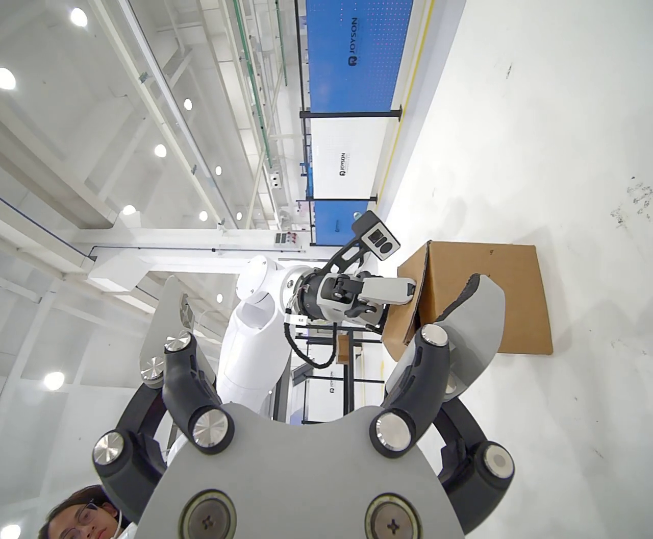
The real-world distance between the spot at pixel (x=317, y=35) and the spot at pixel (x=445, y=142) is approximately 239cm.
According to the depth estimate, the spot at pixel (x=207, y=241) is 328cm from the camera.
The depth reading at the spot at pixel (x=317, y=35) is 201cm.
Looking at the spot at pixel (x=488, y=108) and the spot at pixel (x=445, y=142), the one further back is the spot at pixel (x=445, y=142).
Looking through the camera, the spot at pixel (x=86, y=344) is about 298cm away.
